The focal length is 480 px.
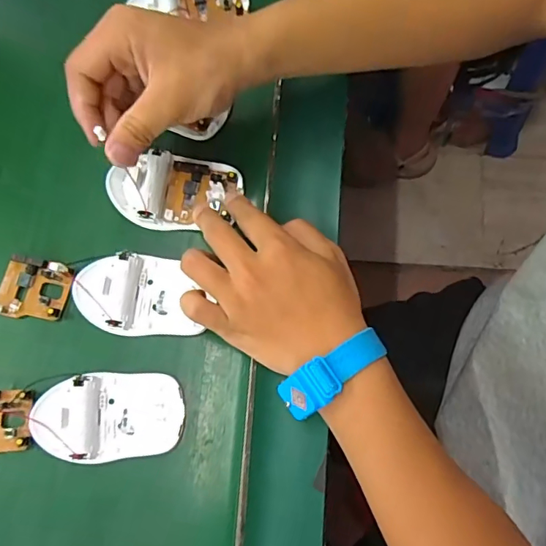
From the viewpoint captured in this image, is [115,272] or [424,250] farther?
[424,250]

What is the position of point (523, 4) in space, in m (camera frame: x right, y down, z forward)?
(0.166, -0.175, 0.328)

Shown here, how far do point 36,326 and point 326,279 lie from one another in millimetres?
214

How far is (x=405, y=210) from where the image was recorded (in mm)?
1179

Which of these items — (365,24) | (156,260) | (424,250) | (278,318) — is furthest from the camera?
(424,250)

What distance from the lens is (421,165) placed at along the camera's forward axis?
1.190m

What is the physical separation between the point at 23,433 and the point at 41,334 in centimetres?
6.9

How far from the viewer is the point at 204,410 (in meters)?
0.322

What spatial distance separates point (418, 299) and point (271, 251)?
1.054 feet

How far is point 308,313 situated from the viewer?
0.287 meters

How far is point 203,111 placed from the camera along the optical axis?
0.322 metres

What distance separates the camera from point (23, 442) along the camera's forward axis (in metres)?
0.322

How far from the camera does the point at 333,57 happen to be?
1.102ft

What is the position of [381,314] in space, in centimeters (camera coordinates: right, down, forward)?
(12.9, 5.2, 55.7)

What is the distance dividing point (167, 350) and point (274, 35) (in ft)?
0.697

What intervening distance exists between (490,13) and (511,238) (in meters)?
0.925

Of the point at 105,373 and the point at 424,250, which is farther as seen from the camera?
the point at 424,250

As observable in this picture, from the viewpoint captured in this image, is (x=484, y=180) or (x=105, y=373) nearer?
(x=105, y=373)

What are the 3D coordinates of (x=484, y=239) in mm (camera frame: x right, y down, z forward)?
(514, -75, 1151)

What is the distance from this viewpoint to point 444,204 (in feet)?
3.920

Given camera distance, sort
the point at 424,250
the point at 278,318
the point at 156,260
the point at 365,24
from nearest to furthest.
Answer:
the point at 278,318, the point at 365,24, the point at 156,260, the point at 424,250

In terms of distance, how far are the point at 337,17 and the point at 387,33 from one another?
43 mm

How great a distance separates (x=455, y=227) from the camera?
1170mm
